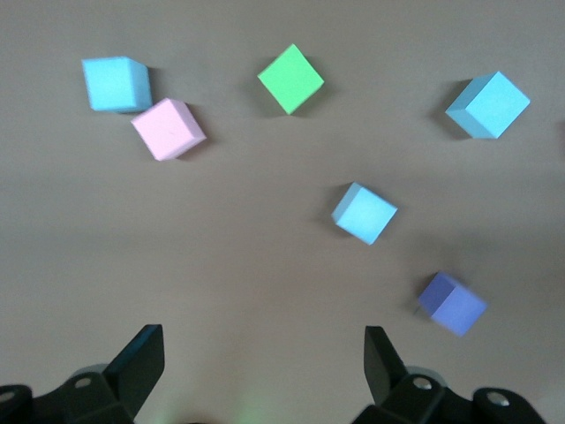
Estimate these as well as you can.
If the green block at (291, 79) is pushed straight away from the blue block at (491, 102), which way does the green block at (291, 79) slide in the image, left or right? Left
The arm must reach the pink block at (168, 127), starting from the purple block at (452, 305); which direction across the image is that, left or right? Left
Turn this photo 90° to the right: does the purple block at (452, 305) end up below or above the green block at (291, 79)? Below
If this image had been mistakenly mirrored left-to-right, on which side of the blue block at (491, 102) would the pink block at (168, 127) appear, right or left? Right
